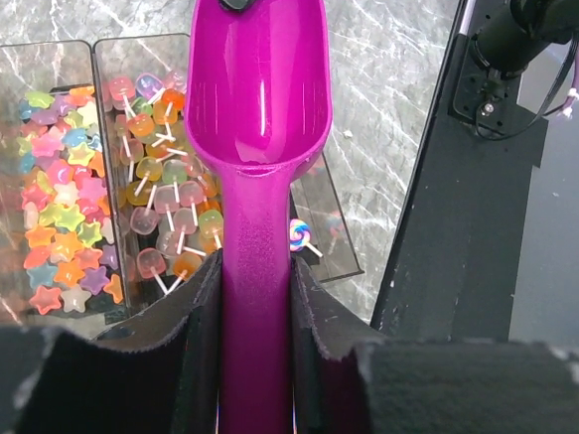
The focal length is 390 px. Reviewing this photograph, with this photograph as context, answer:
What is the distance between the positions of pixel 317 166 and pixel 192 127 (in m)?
0.229

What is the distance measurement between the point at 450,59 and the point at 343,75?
0.134 m

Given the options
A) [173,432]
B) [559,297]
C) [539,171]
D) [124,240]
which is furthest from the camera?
[539,171]

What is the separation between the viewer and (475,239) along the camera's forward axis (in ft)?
1.224

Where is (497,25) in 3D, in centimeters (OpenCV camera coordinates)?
(21.4, -19.8, 40.4)

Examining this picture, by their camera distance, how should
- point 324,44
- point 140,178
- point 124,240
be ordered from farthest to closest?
point 140,178 > point 124,240 > point 324,44

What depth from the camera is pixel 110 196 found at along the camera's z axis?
0.859 ft

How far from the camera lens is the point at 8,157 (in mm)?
305

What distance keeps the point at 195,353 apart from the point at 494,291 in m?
0.349

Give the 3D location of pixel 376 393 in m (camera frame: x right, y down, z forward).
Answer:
(0.008, 0.015, 0.034)

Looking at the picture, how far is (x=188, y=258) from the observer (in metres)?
0.309

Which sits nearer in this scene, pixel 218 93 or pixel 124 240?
pixel 218 93

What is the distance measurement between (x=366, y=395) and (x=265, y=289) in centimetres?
8.5

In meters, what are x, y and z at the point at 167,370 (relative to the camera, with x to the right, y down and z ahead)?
(-0.019, 0.024, 0.061)

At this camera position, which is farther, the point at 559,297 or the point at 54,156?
the point at 559,297

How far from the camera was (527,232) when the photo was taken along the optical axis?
388 mm

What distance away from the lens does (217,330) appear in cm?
11.2

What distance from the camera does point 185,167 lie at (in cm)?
32.8

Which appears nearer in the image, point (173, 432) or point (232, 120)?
point (173, 432)

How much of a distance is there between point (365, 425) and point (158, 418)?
3.9 centimetres

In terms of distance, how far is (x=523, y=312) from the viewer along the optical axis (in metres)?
0.360

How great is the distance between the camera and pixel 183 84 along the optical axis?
0.351 m

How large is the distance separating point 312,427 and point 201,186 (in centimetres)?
27.9
